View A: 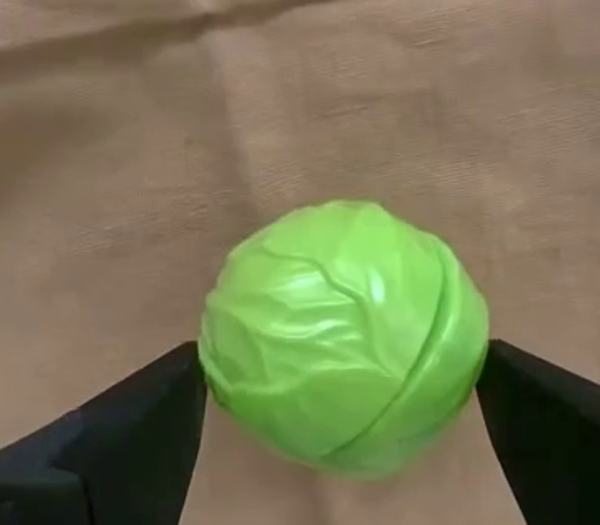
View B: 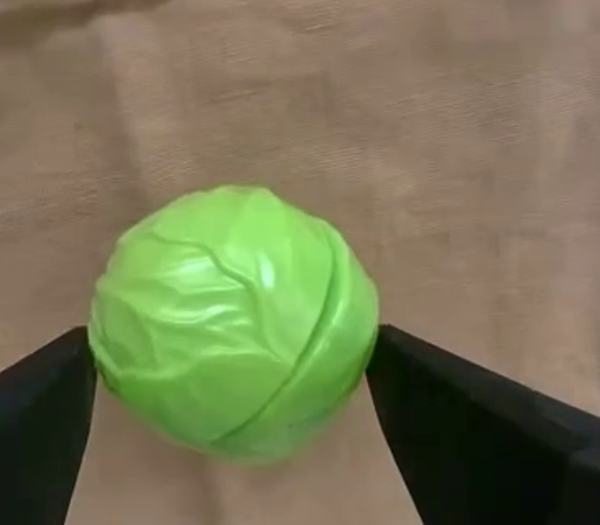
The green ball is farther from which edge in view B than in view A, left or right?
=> Right.
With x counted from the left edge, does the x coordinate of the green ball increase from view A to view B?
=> No.
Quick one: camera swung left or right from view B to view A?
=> Left.
